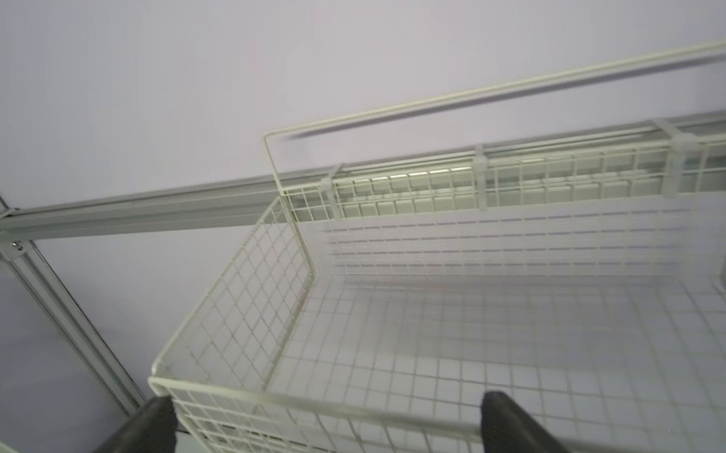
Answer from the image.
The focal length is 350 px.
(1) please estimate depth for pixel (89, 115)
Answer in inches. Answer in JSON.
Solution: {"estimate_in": 12.1}
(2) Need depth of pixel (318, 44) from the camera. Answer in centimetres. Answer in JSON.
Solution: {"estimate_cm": 22.1}
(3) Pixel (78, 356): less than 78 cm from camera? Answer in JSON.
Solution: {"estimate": true}
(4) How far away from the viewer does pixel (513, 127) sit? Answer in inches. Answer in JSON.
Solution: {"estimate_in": 8.7}
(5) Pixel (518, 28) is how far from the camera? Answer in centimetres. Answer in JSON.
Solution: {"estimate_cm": 19.4}
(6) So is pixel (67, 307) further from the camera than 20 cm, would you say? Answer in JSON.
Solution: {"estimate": true}
